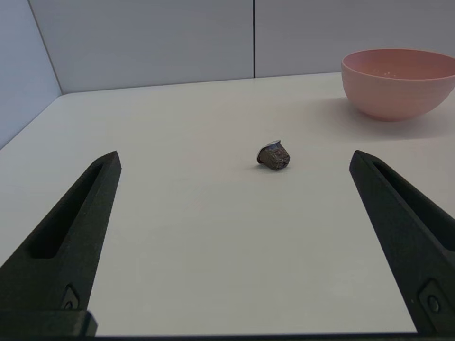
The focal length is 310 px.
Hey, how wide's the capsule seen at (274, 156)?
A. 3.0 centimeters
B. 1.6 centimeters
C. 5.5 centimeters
A. 3.0 centimeters
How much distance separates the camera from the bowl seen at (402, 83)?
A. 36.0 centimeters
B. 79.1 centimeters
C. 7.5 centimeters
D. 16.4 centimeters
A. 36.0 centimeters
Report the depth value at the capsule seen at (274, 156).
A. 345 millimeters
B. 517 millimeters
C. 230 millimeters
A. 345 millimeters
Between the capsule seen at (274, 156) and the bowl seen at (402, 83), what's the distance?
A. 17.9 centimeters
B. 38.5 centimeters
A. 17.9 centimeters
